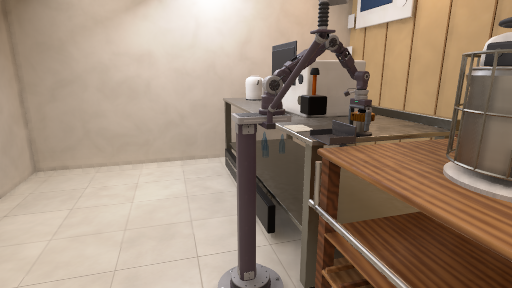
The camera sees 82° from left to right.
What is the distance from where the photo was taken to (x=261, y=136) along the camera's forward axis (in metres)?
4.253

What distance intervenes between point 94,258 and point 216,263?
0.800m

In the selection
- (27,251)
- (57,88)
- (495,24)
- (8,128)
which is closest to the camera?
(27,251)

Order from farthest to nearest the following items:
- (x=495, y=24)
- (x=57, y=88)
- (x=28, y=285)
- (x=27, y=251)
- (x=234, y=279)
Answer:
(x=57, y=88) → (x=495, y=24) → (x=27, y=251) → (x=28, y=285) → (x=234, y=279)

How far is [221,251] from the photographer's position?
6.517ft

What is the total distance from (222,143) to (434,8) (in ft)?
9.417

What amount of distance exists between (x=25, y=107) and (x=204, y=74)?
207.5 centimetres

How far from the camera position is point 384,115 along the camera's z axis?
2.177 metres

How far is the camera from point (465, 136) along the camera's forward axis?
2.958ft

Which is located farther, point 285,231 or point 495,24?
point 495,24

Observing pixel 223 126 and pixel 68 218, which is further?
pixel 223 126

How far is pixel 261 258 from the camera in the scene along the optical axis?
1.913m

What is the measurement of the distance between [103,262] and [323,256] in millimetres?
1401

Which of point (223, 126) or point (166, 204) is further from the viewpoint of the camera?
point (223, 126)

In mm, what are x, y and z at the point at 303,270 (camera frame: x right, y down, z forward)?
(265, 706, 1641)

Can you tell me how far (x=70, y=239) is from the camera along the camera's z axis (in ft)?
6.972

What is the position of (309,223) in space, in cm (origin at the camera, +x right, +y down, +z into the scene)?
(28.2, 41.9, 155.1)

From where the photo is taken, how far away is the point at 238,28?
3816 mm

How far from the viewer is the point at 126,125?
3705 millimetres

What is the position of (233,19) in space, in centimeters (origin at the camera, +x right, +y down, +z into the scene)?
(-28.9, -159.7, 377.3)

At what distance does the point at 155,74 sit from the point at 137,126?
0.697m

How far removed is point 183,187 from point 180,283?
147.1 centimetres

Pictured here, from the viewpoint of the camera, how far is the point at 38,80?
3.333 metres
